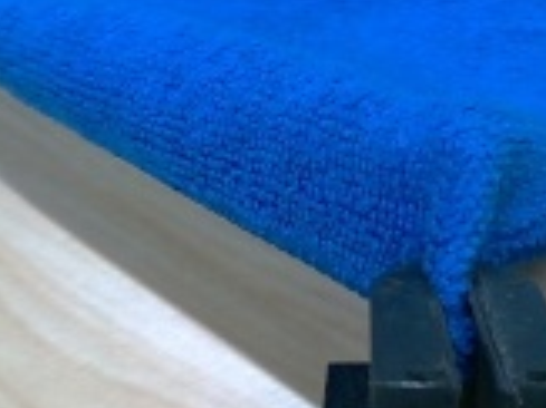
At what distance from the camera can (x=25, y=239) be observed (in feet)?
0.62

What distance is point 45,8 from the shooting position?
0.20 meters

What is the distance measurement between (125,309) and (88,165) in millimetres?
46

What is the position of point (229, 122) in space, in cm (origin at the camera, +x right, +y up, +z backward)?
(-0.8, 1.6, -15.3)

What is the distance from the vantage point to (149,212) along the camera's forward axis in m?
0.19

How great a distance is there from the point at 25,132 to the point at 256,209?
0.09 m

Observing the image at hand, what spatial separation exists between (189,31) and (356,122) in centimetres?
5.9

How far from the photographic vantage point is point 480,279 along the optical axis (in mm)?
102

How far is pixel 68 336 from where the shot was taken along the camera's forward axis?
16.9 centimetres

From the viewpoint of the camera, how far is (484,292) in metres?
0.10

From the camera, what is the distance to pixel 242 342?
0.523 feet

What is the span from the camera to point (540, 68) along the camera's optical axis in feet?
0.58

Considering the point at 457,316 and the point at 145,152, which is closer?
the point at 457,316

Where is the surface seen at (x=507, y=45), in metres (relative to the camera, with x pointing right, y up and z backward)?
(0.060, 0.041, -0.184)

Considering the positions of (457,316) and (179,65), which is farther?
(179,65)

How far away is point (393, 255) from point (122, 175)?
9.3 cm

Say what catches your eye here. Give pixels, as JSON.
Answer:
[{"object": "cloth", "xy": [380, 61]}]

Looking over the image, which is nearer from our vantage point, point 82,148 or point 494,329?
point 494,329
